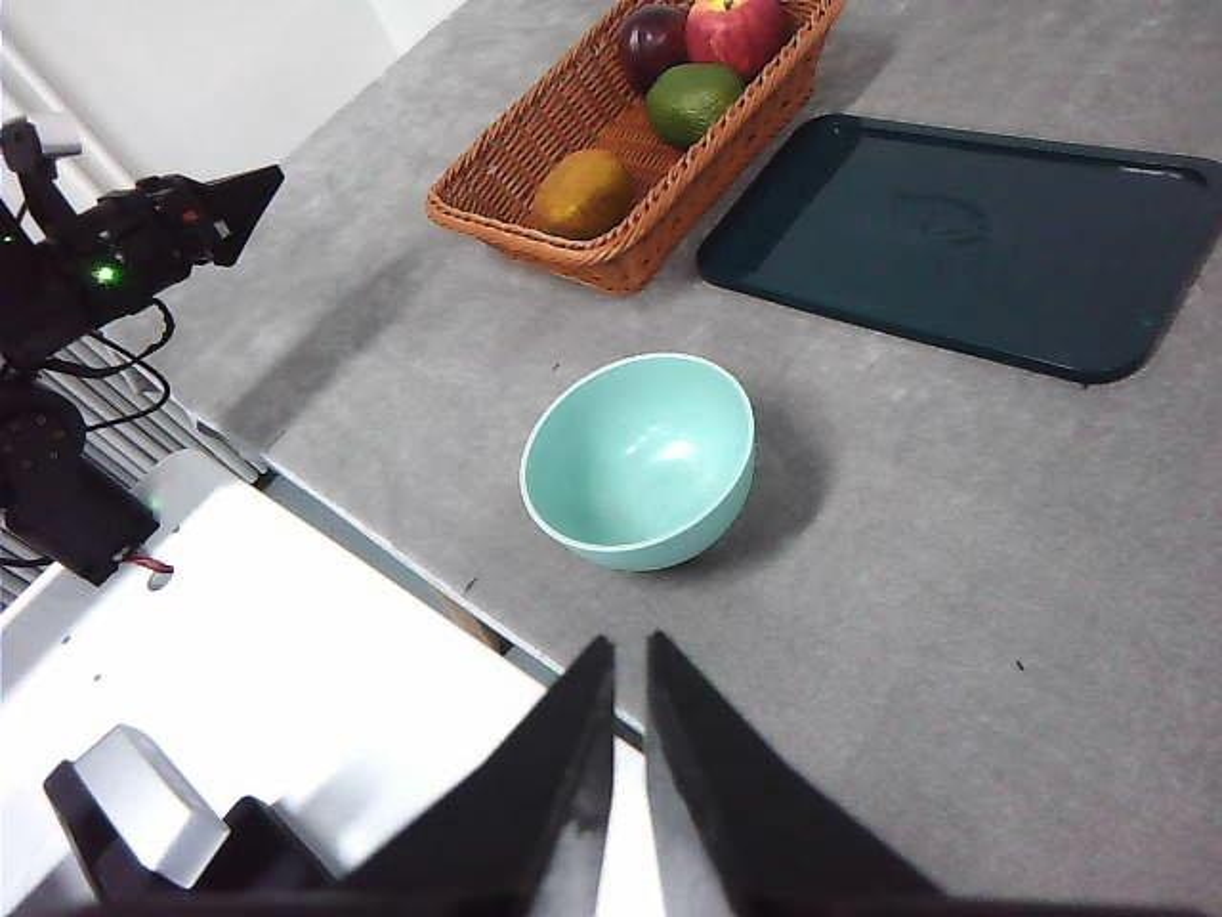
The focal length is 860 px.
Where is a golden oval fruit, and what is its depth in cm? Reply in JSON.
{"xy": [583, 191], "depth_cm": 56.7}
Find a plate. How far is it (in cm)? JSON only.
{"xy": [955, 239], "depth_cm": 49.6}
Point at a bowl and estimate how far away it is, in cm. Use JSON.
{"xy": [640, 461], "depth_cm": 46.1}
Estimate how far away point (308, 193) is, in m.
0.801
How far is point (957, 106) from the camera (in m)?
0.571
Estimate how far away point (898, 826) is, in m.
0.331
